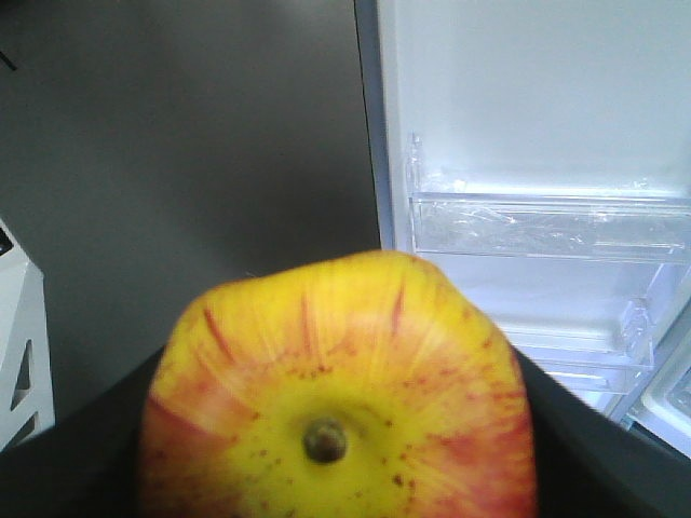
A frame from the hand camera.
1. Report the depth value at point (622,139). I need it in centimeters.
Roughly 49.2cm
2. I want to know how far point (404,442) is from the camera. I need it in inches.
Roughly 3.0in
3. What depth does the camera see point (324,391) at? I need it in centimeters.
Roughly 7.9cm
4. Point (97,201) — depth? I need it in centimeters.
Roughly 165.0cm
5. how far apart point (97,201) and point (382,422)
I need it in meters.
Roughly 1.756m
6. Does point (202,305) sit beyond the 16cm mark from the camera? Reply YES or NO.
NO
